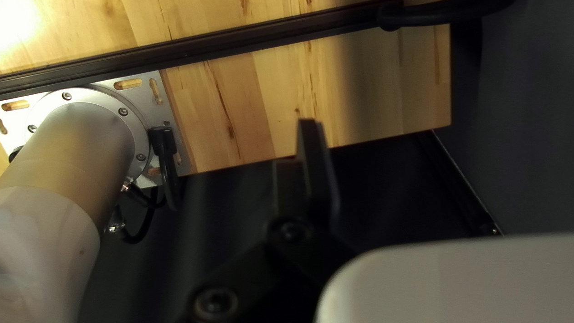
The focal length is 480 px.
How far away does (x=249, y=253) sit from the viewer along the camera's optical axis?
0.107 m

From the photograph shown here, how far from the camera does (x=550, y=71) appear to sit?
48.0 cm

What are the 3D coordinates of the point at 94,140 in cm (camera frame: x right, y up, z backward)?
(-16.9, 1.9, -41.4)

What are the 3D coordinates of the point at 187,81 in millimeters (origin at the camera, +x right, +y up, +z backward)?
(-99, 80, -475)

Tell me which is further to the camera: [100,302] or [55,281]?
[100,302]

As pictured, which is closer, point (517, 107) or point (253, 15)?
point (253, 15)

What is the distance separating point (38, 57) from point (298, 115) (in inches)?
10.39

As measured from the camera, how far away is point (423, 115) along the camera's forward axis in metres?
0.517

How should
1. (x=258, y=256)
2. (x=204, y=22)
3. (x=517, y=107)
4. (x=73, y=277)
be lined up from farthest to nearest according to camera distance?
(x=517, y=107) → (x=204, y=22) → (x=73, y=277) → (x=258, y=256)

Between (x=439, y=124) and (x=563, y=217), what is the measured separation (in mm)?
157

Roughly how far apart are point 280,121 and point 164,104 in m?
0.121

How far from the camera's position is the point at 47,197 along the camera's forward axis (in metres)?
0.342

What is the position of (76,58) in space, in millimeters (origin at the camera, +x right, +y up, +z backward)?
(-204, 100, -456)

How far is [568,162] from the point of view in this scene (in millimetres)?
489

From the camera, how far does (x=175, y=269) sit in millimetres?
596

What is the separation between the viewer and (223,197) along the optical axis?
63.8cm

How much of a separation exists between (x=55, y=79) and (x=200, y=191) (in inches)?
9.89

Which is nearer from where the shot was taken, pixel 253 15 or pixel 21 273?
pixel 21 273

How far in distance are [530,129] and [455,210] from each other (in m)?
0.181

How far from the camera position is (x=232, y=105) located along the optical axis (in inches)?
19.42

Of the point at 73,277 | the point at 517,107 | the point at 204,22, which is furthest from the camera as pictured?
the point at 517,107

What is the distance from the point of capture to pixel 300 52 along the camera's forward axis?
468 mm

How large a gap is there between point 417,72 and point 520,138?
0.164m
